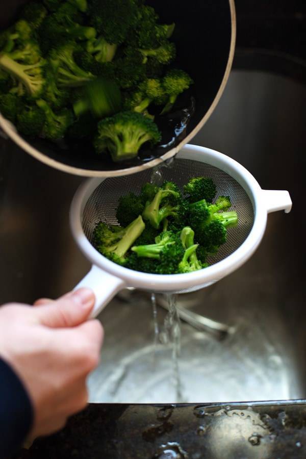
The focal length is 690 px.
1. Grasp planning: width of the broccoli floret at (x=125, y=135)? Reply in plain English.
A grasp on the broccoli floret at (x=125, y=135) requires a jaw opening of about 2 in.
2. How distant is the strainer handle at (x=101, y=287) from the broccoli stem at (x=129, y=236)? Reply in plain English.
The actual distance between the broccoli stem at (x=129, y=236) and the strainer handle at (x=101, y=287) is close to 4 in.
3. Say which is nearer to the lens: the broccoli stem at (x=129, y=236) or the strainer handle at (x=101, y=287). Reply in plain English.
Between the broccoli stem at (x=129, y=236) and the strainer handle at (x=101, y=287), the one more in the foreground is the strainer handle.
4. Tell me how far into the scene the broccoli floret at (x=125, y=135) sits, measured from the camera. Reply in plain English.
Seen from the camera, the broccoli floret at (x=125, y=135) lies at a depth of 22 in.
